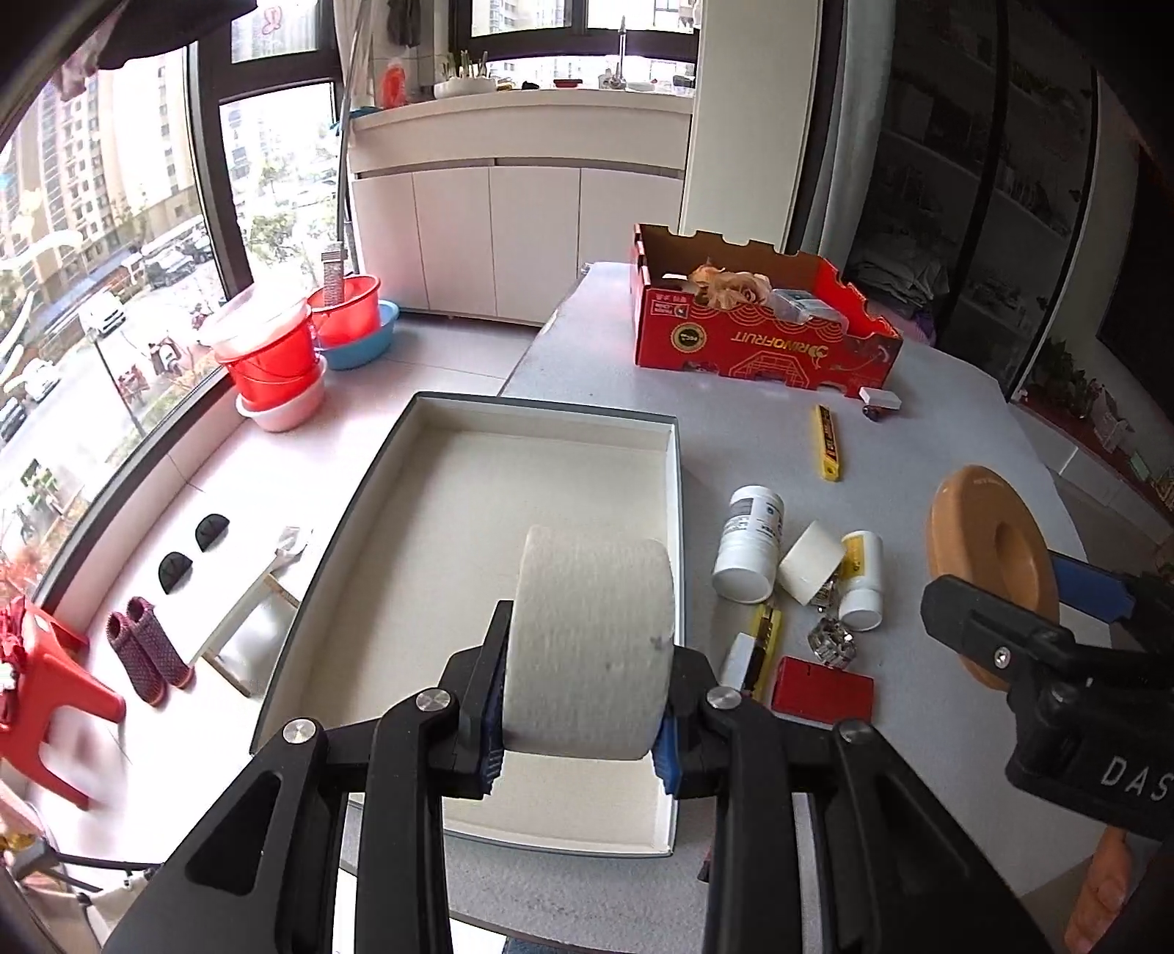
Out of the white tape roll near <588, 657> and the red box near <682, 332>, the one further from the camera is the red box.
The actual distance between the red box near <682, 332> and the white tape roll near <588, 657> is close to 389 mm.
The real-world width of the white tape roll near <588, 657> is close to 29 mm.
